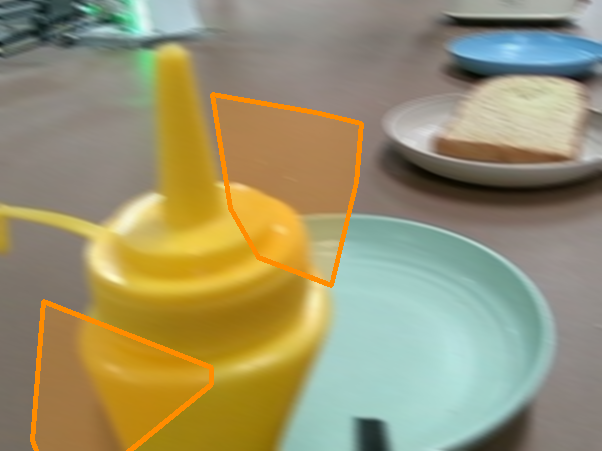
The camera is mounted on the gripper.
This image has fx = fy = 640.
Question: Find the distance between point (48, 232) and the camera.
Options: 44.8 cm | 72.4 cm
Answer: 44.8 cm

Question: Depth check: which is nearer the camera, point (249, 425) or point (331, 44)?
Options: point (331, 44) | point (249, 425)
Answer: point (249, 425)

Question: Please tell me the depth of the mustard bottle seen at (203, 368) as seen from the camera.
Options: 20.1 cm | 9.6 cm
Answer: 9.6 cm

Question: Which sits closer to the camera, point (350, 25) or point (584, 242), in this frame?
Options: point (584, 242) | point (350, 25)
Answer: point (584, 242)

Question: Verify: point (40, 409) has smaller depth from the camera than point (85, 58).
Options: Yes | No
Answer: Yes

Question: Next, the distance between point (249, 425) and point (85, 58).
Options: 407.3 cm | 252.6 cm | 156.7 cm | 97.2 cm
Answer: 97.2 cm

